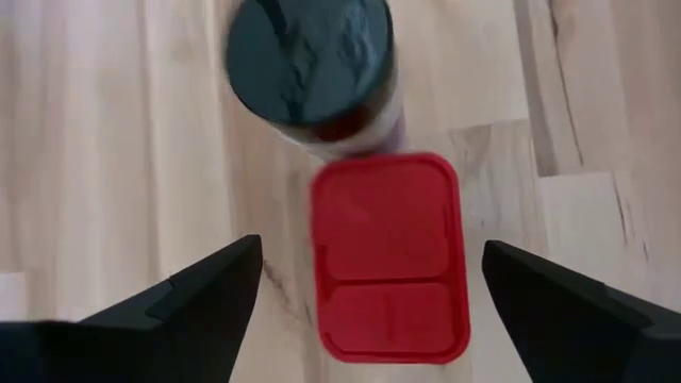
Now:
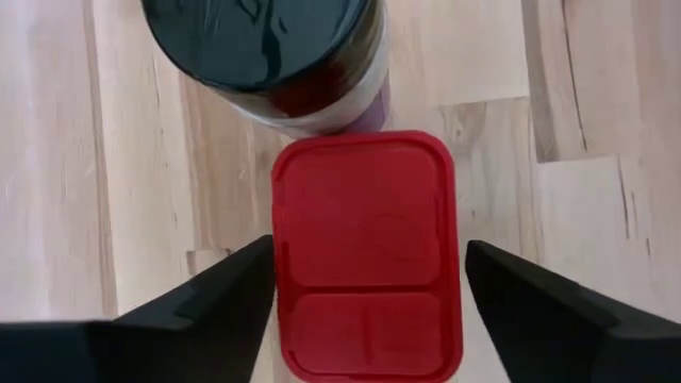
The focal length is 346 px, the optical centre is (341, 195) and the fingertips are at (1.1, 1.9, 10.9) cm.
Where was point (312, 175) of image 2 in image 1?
[344, 188]
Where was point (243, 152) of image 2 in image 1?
[275, 173]
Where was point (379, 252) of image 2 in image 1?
[399, 248]
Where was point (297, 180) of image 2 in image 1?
[330, 194]
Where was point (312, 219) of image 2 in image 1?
[344, 223]
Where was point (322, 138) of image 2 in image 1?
[350, 160]
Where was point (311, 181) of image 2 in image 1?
[343, 193]
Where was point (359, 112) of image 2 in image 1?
[379, 139]
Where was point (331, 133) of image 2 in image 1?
[357, 156]
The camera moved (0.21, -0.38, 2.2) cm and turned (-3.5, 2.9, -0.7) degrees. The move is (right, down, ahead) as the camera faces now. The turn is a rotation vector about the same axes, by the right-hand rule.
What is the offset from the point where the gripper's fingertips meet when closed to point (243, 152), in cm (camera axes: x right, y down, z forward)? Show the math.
In image 1: (275, 173)
Lens distortion: small
With the camera's turn undone = (275, 173) rotated by (3.5, -2.9, 0.7) degrees = (257, 150)
Shift in x = 257 - 243 = 14 px
Pixels from centre = 257 - 341 = -84 px
Depth = (focal length * move right - pixels from centre * move ahead) / shift = (346 * 0.21 - (-84) * 2.2) / 14 = (72.66 - (-184.8)) / 14 = 257.46 / 14 = 18.4 cm
Right of the camera = (x - centre x) * depth / focal length = (243 - 341) * 18.4 / 346 = -5.2 cm
Down from the camera = (y - centre y) * depth / focal length = (152 - 195) * 18.4 / 346 = -2.3 cm
From the fingertips = (right, down, depth) - fingertips = (-5.2, -2.3, 18.4) - (1.1, 1.9, 10.9) = (-6.3, -4.2, 7.5) cm
Would the fingertips close on that exact spot? no
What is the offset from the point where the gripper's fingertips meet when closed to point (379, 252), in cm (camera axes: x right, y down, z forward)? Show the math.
In image 1: (399, 248)
Lens distortion: small
With the camera's turn undone = (399, 248) rotated by (3.5, -2.9, 0.7) degrees = (380, 227)
Shift in y = 227 - 252 = -25 px
Pixels from centre = 227 - 195 = 32 px
Depth = (focal length * move down - pixels from centre * move ahead) / shift = (346 * (-0.38) - 32 * 2.2) / (-25) = (-131.48 - 70.4) / (-25) = -201.88 / (-25) = 8.1 cm
Right of the camera = (x - centre x) * depth / focal length = (379 - 341) * 8.1 / 346 = 0.9 cm
Down from the camera = (y - centre y) * depth / focal length = (252 - 195) * 8.1 / 346 = 1.3 cm
From the fingertips = (right, down, depth) - fingertips = (0.9, 1.3, 8.1) - (1.1, 1.9, 10.9) = (-0.2, -0.6, -2.8) cm
Would the fingertips close on that exact spot? maybe
